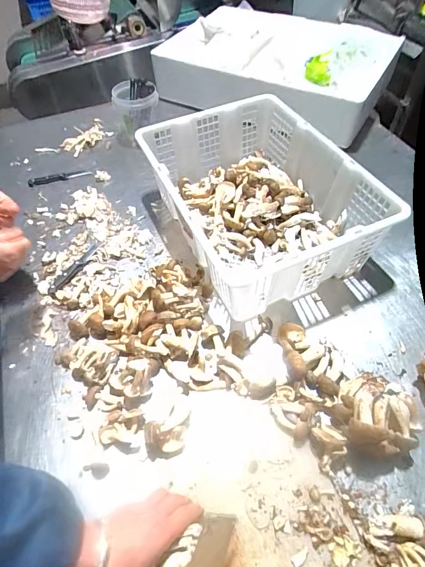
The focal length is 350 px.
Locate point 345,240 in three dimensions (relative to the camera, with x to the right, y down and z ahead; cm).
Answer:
(22.2, -7.3, 58.3)

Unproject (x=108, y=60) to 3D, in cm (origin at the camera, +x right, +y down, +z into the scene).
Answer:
(-49.0, -105.0, 164.2)

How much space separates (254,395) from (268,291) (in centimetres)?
19.6

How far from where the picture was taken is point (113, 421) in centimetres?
54.5

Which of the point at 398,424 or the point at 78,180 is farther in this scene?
the point at 78,180

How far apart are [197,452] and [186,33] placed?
1.410 m

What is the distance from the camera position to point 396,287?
73.3 cm

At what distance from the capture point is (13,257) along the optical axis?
1.793 feet

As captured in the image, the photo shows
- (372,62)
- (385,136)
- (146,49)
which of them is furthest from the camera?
(146,49)

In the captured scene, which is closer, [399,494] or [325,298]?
[399,494]

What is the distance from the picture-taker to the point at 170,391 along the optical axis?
58.5cm

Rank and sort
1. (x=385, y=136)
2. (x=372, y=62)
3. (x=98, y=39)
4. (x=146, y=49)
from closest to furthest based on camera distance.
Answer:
1. (x=385, y=136)
2. (x=372, y=62)
3. (x=146, y=49)
4. (x=98, y=39)

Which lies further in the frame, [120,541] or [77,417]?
[77,417]

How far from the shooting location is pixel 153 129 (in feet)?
2.753

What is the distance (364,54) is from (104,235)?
1.141 metres

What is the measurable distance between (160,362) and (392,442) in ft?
1.244

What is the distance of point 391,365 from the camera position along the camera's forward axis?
0.623 meters

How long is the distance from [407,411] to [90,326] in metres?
0.544

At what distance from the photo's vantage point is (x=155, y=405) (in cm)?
57.1

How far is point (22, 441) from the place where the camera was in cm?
55.4

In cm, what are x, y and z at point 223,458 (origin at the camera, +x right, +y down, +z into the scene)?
(1.6, 26.2, 52.2)

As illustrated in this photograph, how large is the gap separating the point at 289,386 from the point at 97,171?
75.5cm

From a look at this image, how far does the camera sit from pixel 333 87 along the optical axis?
1.300m
